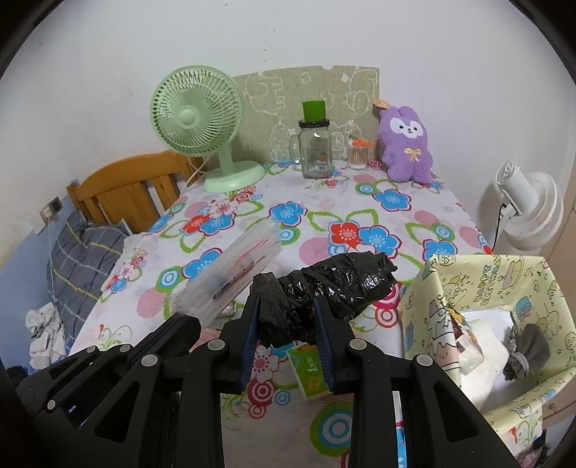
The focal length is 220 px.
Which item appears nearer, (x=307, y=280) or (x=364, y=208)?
(x=307, y=280)

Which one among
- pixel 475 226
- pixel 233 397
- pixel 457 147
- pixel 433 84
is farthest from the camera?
pixel 457 147

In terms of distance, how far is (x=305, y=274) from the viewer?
5.45 inches

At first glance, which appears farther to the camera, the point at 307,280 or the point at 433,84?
the point at 433,84

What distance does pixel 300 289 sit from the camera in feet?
0.41

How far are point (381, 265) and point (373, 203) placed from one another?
313 mm

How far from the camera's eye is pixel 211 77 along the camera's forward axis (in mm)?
316

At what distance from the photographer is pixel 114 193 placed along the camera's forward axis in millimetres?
757

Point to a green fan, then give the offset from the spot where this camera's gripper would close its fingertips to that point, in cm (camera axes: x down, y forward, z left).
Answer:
(196, 119), offset (-29.1, 23.4, 18.0)

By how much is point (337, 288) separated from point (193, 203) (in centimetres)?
47.9

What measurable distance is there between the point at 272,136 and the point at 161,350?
62.6 cm

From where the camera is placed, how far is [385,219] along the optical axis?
0.37 metres

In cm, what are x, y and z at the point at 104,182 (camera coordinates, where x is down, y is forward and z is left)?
(-29.2, 71.9, 82.3)

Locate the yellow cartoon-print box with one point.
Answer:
[479, 288]

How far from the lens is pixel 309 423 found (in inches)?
6.16

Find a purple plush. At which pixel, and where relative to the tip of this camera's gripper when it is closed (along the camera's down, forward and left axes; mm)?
(405, 144), offset (-278, 299, -280)

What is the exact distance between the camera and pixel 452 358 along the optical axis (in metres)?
0.10

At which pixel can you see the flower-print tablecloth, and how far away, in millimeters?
[324, 202], 429 millimeters

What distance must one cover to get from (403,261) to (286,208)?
0.23 m

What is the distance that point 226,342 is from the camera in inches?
3.15

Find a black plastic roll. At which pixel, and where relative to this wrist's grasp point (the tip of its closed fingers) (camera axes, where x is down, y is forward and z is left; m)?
[335, 288], offset (-0.012, -0.003, -0.027)

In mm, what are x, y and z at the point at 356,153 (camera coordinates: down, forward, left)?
(-237, 511, -178)

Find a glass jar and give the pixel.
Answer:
(315, 148)
